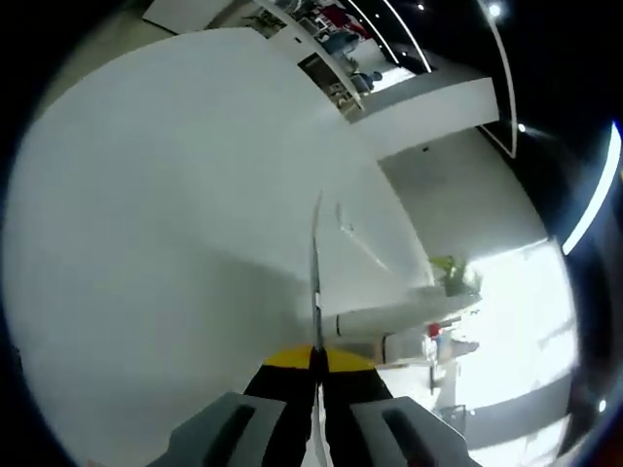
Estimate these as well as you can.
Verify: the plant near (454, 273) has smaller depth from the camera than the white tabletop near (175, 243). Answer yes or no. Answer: No
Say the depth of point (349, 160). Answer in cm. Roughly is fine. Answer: 54
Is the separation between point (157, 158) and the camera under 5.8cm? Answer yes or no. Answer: No
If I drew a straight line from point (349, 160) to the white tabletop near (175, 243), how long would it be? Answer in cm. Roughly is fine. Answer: 52
